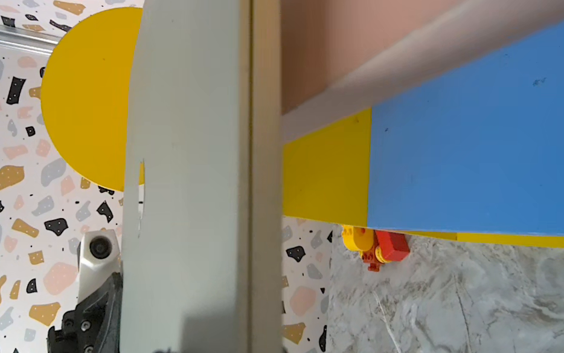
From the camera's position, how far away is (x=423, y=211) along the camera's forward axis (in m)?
0.443

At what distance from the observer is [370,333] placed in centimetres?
73.9

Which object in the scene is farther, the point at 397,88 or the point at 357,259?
the point at 357,259

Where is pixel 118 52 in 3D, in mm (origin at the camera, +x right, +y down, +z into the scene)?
(-183, -129, 420)

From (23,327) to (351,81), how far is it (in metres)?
0.866

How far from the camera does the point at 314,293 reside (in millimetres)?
930

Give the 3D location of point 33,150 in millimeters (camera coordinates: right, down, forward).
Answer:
(-492, -46, 736)

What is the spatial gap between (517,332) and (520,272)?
0.059 meters

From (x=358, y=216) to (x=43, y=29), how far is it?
0.646m

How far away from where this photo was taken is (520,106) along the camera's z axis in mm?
354

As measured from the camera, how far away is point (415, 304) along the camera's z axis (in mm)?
650

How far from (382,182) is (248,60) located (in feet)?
1.498

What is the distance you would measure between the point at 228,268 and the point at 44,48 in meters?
0.837

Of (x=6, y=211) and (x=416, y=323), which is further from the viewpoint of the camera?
(x=6, y=211)

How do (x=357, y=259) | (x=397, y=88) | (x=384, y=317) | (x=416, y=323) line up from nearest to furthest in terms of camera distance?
(x=397, y=88)
(x=416, y=323)
(x=384, y=317)
(x=357, y=259)

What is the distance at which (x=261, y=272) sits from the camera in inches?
2.64

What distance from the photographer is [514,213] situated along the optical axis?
0.354 meters

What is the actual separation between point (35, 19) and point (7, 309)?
507 mm

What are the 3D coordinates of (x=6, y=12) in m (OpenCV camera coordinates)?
(-0.493, -0.272, 0.641)

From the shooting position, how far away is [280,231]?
6.8 cm

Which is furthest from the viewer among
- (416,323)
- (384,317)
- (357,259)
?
(357,259)

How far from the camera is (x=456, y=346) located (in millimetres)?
576
